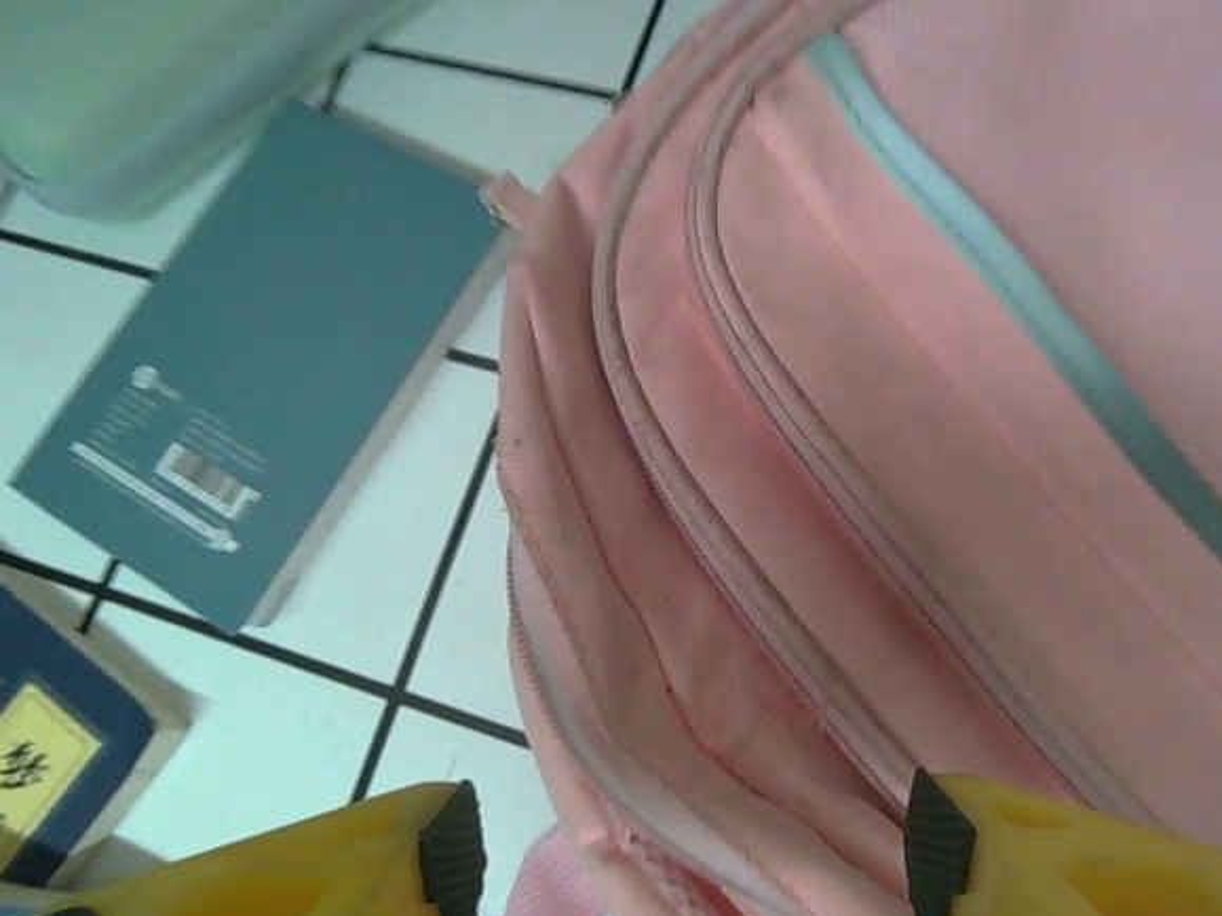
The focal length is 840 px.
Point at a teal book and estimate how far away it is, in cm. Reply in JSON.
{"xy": [226, 423], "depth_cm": 24.1}
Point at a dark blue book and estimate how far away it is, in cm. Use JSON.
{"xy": [91, 718], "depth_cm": 22.9}
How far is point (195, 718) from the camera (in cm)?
23.5
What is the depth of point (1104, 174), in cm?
17.8
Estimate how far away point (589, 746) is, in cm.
15.0
